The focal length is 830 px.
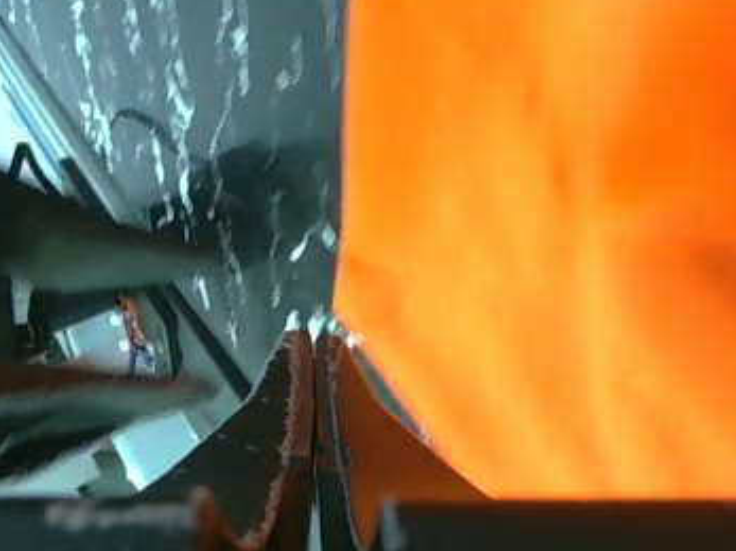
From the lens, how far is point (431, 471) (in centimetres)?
8.7

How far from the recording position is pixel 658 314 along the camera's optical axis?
6.41 inches

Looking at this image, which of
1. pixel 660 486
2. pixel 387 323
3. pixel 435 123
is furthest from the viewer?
pixel 387 323

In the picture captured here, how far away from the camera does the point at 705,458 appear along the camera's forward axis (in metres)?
0.164

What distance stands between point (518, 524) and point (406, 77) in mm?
175

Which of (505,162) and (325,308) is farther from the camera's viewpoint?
(325,308)

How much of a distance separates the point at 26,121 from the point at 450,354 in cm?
62.1

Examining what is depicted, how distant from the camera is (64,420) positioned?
24.9cm

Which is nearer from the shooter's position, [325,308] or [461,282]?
[461,282]

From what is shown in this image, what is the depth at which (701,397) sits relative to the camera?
0.527 feet

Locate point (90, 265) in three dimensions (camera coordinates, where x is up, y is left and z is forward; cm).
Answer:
(0.3, 9.2, 27.2)

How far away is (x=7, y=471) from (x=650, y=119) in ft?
0.716

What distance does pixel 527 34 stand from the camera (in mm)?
166

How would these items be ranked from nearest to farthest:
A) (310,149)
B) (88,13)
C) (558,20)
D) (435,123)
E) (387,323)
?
1. (558,20)
2. (435,123)
3. (387,323)
4. (310,149)
5. (88,13)

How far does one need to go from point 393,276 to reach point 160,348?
1.186 ft

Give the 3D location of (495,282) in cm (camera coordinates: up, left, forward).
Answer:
(-0.2, -3.1, 20.6)

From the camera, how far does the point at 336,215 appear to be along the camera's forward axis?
0.941 ft

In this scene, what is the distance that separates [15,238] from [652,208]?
191 millimetres

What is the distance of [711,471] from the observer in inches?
6.45

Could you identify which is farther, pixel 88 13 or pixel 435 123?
pixel 88 13

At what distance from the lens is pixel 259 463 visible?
87 millimetres

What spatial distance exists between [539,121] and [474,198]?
0.104ft

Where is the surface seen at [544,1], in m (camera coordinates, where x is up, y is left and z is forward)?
(0.052, -0.033, 0.157)
